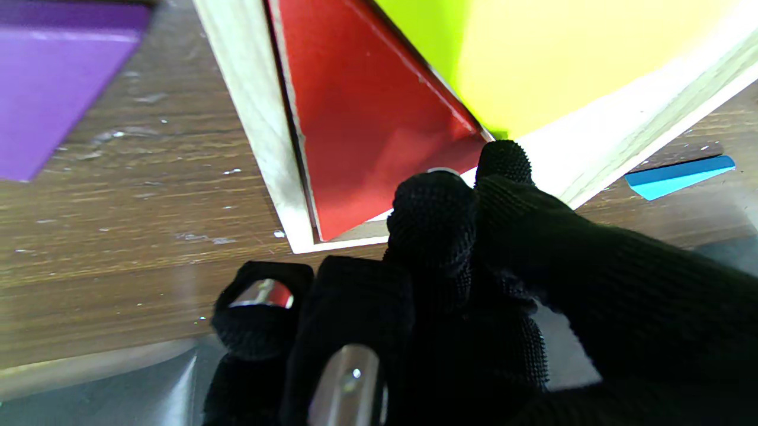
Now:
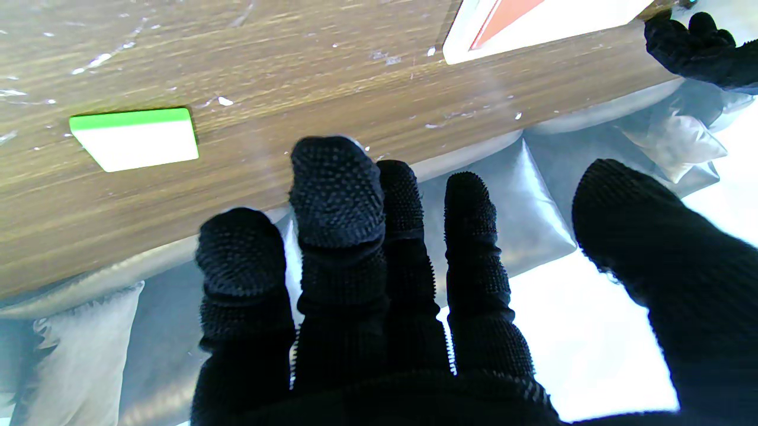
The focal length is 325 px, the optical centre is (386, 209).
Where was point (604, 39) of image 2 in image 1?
hidden
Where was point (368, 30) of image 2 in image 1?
[149, 218]
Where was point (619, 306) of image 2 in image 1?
out of view
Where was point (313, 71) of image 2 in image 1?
[100, 248]
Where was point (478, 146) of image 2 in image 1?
hidden
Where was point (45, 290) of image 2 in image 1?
out of view
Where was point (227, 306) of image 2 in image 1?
on the gripper
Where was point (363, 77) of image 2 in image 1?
[194, 252]
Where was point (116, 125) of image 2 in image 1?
out of view
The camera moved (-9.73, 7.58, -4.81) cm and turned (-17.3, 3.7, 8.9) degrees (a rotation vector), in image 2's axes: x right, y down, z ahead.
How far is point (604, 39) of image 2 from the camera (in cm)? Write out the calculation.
Match in image 1: hidden, so can't triangulate
Estimated depth ≈ 29.4 cm
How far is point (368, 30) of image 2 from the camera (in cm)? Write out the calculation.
Match in image 1: (149, 218)
Lens distortion: small
Without the rotation = (149, 218) rotated by (17.3, -3.7, -8.9) degrees = (106, 158)
Shift in x = 106 − 368 = -262 px
Pixels from centre = 106 − 386 = -280 px
Depth = (focal length × move right − pixels from centre × move ahead) ÷ shift = (325 × (-9.73) − (-280) × (-4.81)) ÷ (-262) = (-3162.25 − 1346.8) ÷ (-262) = -4509.05 ÷ (-262) = 17.2 cm
